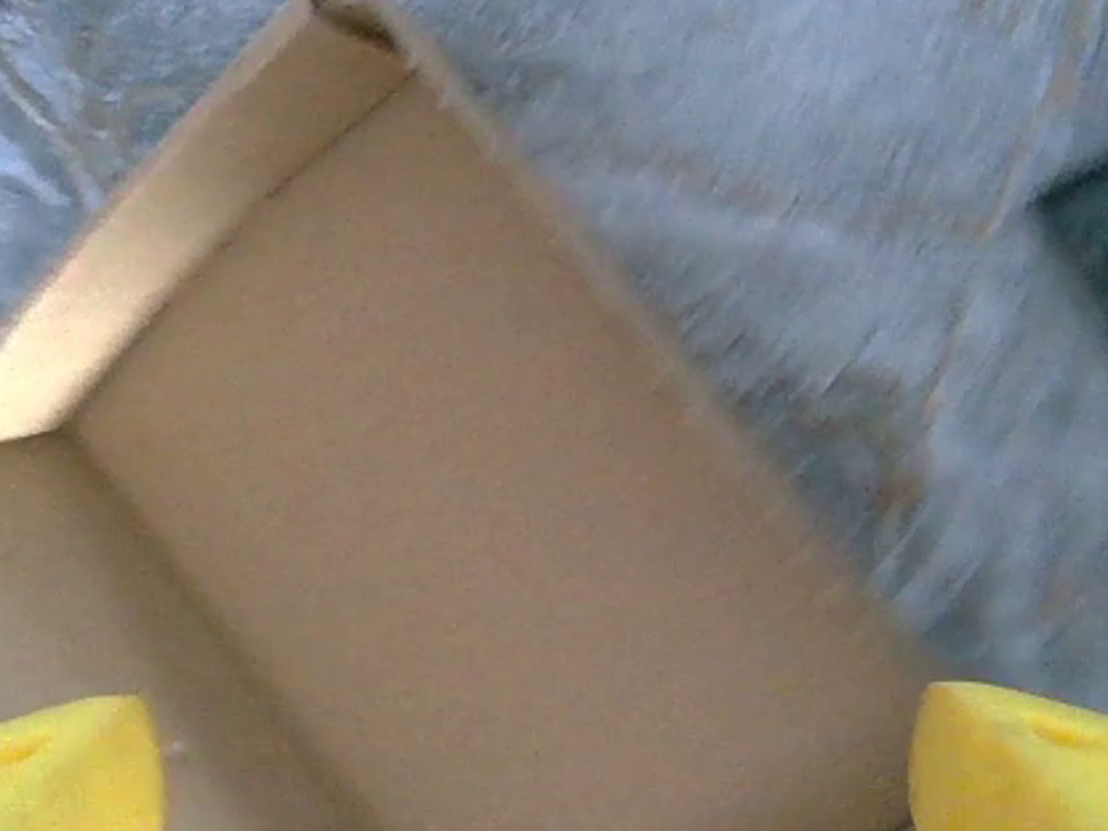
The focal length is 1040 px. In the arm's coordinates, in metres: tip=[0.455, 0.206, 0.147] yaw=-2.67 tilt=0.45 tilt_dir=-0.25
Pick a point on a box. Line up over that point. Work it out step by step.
Box: at (336, 464)
Going straight down, the gripper lands at: (744, 428)
Error right in the image ≈ -0.094 m
Error up in the image ≈ -0.014 m
Image right, in the arm's axes = (cos(yaw), sin(yaw)) = (cos(-2.67), sin(-2.67)) = (-0.891, -0.454)
Image up, in the arm's axes = (-sin(yaw), cos(yaw)) = (0.454, -0.891)
Move = error right * image right + error up * image up = -0.094 * (-0.891, -0.454) + (-0.014) * (0.454, -0.891) = (0.077, 0.055) m
New position = tip + move = (0.455, 0.206) + (0.077, 0.055) = (0.532, 0.261) m
Length of the move = sqrt(0.077^2 + 0.055^2) = 0.095 m
Lined up before the move (within 0.02 m)? 0.095 >= 0.02, so no
